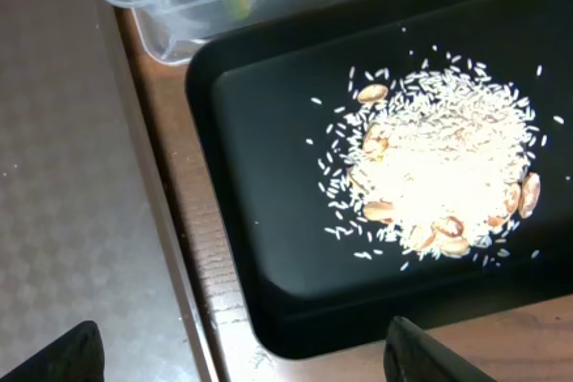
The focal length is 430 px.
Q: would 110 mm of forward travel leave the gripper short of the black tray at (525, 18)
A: Yes
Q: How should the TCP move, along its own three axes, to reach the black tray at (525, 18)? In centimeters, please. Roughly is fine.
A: Right 18 cm, then up 7 cm, then forward 21 cm
